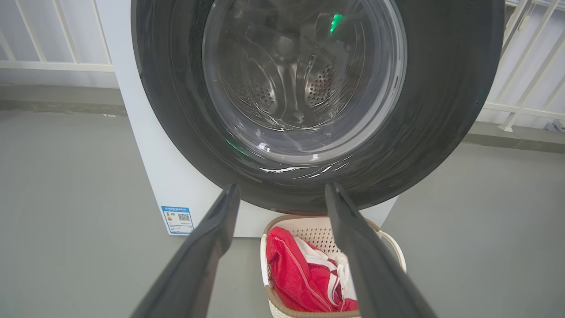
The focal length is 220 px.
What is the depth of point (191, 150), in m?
0.411
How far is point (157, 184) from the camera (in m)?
0.503
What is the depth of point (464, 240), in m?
0.736
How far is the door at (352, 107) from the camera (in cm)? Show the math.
True span ≈ 49.7 cm
Endpoints: (151, 107), (482, 107)
Apparent span = 482 − 151 = 331 px
Distance from the camera = focal length × true span ÷ apparent span = 220 × 49.7 ÷ 331 = 33.0 cm
